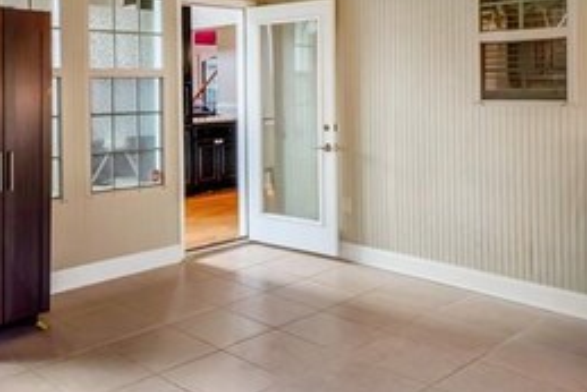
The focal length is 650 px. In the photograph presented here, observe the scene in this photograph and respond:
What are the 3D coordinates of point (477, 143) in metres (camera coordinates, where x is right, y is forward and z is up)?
(1.23, 5.06, 0.41)

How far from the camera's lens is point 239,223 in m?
6.66

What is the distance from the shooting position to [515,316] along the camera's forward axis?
481cm

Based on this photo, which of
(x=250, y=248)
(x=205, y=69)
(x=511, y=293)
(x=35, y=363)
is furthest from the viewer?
(x=205, y=69)

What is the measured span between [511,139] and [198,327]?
2481 millimetres

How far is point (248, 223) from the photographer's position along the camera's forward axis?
629 cm

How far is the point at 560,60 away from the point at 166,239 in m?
3.07

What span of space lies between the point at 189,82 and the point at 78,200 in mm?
4317

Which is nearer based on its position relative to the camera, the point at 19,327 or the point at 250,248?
the point at 19,327

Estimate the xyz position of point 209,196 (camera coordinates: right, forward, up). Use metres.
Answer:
(-1.13, 8.60, 0.01)

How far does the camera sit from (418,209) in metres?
5.43

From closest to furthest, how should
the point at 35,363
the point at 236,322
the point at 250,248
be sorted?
the point at 35,363
the point at 236,322
the point at 250,248

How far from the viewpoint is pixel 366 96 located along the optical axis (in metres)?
5.50

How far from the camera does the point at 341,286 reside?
5.14 meters

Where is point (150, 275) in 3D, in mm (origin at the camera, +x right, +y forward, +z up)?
(-1123, 5103, -605)

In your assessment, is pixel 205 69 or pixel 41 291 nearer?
pixel 41 291

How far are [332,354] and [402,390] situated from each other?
1.55 ft

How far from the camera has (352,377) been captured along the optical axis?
3695 millimetres

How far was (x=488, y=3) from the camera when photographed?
15.9 ft

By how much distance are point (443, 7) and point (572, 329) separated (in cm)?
223

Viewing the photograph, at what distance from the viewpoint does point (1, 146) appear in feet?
11.4

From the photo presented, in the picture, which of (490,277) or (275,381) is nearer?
(275,381)

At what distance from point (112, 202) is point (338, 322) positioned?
1.79m
